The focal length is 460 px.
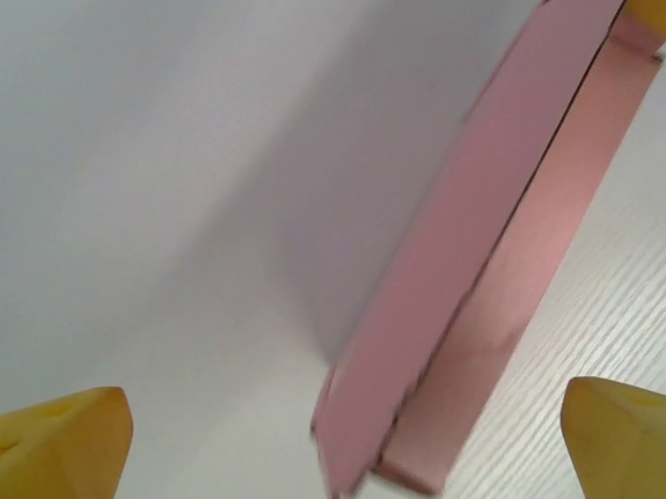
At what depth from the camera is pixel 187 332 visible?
0.788 feet

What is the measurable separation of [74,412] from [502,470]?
21.1 cm

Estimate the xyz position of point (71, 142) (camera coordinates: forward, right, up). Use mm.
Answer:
(252, -148, 60)

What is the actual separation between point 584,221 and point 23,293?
0.992 feet

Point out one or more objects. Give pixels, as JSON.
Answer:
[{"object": "box", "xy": [484, 262]}]

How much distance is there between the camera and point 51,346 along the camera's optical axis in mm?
245

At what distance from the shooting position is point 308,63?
0.809 ft

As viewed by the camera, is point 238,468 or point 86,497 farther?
point 238,468

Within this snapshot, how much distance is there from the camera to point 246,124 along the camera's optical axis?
0.247m

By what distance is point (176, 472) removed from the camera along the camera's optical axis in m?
0.236

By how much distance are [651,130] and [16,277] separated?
1.144ft

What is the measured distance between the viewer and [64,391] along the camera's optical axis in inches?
9.56

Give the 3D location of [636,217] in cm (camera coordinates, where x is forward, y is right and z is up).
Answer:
(22.9, 15.4, 1.7)

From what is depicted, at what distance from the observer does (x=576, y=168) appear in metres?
0.137

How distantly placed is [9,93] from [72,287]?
12.0 cm

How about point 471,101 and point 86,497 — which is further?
point 471,101

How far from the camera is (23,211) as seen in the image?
0.825ft

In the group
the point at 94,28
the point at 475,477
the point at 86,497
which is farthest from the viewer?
the point at 94,28
